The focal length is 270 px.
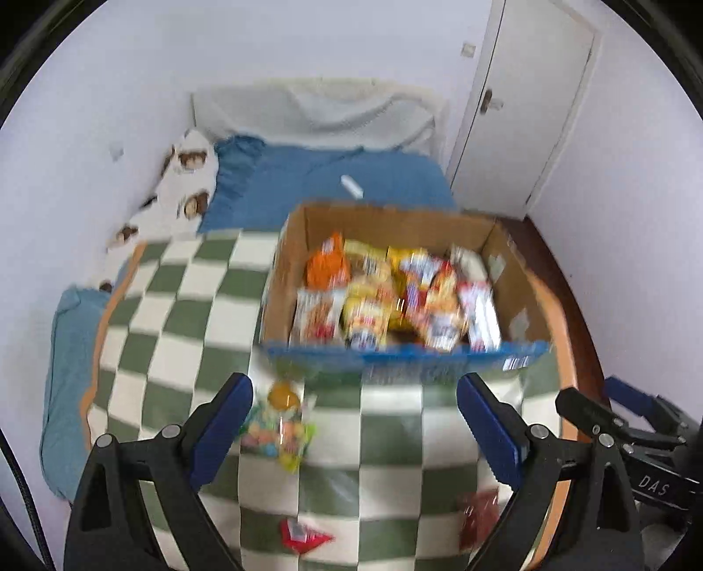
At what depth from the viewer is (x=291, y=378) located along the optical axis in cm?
31.8

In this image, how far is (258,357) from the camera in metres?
0.345

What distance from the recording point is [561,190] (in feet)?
4.711

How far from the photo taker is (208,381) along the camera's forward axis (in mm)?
320

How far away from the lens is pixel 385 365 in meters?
0.272

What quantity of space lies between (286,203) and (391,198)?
0.447m

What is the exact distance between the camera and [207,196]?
40.03 inches

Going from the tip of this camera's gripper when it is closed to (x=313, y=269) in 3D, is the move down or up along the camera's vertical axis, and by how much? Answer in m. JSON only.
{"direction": "up", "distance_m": 0.079}

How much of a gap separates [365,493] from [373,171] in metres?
1.305

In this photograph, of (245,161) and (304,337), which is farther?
(245,161)

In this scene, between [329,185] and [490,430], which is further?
[329,185]

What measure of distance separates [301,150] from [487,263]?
50.08 inches

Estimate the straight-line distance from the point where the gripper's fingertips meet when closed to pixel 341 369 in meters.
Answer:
0.159

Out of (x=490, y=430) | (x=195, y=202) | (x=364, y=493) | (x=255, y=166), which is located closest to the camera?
(x=490, y=430)

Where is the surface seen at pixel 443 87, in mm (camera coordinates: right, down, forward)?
(522, -1196, 1114)

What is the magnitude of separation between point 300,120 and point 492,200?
1517mm

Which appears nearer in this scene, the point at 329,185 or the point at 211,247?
the point at 211,247

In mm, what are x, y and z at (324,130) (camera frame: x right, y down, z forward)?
(-148, -931, 1278)

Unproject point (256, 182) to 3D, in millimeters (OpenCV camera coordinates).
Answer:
(-438, -542, 1120)

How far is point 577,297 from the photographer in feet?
4.600

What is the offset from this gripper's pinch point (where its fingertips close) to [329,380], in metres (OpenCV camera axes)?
(-0.026, 0.061, 0.182)

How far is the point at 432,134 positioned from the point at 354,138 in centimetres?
45.8

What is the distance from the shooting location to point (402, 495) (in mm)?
255

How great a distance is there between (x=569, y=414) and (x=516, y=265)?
0.288m

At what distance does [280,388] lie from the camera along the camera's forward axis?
1.031ft

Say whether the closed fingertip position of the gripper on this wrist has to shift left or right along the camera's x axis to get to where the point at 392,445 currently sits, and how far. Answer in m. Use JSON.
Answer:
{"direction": "right", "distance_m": 0.048}

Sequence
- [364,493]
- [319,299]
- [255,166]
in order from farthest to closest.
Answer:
[255,166], [319,299], [364,493]
